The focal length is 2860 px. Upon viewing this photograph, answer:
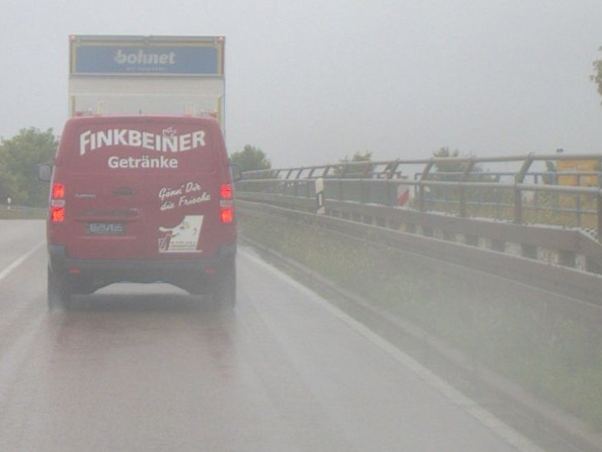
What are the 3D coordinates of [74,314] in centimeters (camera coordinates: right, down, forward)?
(-208, 81, 2631)

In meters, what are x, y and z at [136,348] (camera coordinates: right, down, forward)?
(-1.25, 0.92, 21.78)

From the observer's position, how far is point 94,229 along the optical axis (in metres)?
26.9

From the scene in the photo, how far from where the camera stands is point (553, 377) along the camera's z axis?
55.5 ft

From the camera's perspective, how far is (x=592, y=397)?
15847 millimetres

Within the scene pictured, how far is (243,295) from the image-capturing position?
2698 centimetres

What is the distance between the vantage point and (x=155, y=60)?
4587 cm

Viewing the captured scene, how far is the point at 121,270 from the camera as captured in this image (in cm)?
2685

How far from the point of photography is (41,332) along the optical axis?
2387 centimetres

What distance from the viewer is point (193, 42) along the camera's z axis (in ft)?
150

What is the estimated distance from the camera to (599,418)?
1569cm
